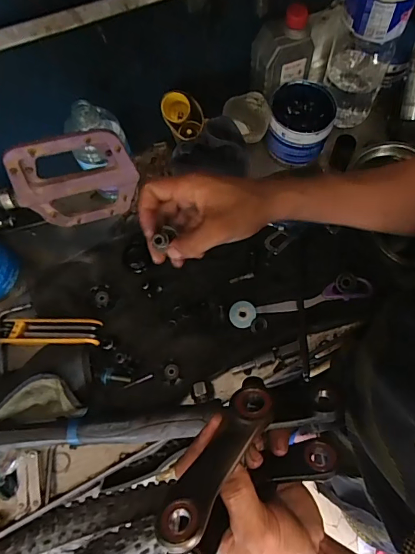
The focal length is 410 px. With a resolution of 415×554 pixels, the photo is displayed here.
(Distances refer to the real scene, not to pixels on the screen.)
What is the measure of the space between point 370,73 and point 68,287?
0.583 m

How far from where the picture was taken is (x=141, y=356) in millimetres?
573

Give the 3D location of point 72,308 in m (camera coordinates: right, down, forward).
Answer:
(-0.180, 0.041, 0.603)

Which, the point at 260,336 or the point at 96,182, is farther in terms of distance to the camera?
the point at 260,336

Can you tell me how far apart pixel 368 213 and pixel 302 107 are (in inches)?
12.52

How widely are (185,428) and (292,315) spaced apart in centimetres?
20.0

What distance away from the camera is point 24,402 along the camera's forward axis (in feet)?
1.778

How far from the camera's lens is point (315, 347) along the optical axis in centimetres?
55.1

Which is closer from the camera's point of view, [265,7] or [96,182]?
[96,182]

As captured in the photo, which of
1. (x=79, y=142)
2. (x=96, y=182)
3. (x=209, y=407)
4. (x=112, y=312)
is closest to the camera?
(x=79, y=142)

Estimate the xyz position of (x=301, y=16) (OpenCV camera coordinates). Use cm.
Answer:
(13.3, -35.9, 52.8)

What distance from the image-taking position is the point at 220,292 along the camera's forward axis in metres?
0.592

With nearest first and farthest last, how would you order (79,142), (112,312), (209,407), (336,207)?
(79,142) < (336,207) < (209,407) < (112,312)

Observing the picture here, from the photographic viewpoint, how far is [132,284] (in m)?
0.611

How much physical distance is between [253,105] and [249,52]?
0.248 ft

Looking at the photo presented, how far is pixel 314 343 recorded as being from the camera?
0.553 meters

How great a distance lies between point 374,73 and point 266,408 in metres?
0.591

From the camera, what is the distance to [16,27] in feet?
1.418

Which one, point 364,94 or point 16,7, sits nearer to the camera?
point 16,7

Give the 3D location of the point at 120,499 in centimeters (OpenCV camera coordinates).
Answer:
(-14.3, 39.2, 77.5)

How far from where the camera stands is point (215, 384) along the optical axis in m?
0.558

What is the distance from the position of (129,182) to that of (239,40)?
34.9cm

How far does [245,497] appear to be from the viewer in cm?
28.9
